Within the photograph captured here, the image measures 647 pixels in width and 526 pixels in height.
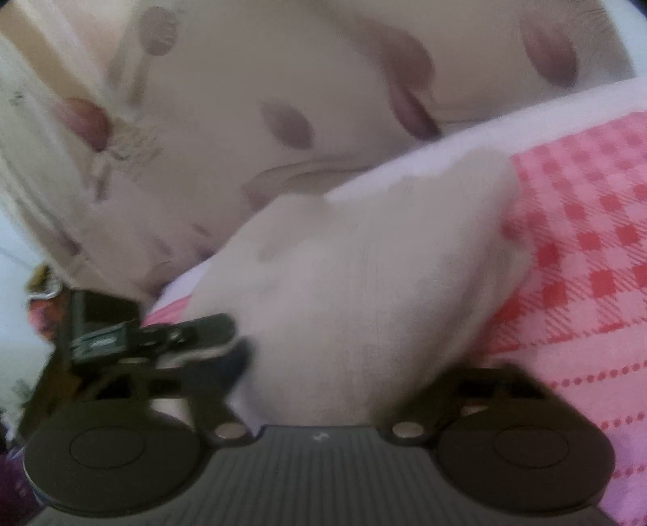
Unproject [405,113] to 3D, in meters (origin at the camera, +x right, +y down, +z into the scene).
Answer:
(0.089, -0.171, 0.282)

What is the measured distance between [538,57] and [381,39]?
6.08 inches

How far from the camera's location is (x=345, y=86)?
0.918 ft

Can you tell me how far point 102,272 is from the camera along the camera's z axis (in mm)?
754

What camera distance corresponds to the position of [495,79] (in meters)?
0.20

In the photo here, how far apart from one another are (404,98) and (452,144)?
71 mm

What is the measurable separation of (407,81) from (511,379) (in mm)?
272

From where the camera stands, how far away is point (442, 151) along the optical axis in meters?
0.26

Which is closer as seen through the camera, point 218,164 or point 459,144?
point 459,144

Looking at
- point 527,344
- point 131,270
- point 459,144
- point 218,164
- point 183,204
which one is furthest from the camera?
point 131,270

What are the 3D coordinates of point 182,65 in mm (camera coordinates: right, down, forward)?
(-183, -272, 296)

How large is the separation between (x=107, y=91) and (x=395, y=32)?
1.440ft

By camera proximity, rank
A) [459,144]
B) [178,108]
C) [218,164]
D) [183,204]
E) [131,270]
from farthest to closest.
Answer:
1. [131,270]
2. [183,204]
3. [218,164]
4. [178,108]
5. [459,144]

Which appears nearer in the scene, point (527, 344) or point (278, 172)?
point (527, 344)

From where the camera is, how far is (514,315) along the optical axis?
121 mm

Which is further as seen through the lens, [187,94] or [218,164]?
[218,164]

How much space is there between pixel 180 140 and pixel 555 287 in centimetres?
48.6

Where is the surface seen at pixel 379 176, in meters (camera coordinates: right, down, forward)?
(0.064, -0.110, 0.325)

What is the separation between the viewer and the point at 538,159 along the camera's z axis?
0.16 metres

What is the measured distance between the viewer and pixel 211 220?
0.53 meters

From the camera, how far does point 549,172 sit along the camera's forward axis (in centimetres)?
15.0

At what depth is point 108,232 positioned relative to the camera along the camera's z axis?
2.179ft

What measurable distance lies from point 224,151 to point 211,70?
12.8 cm
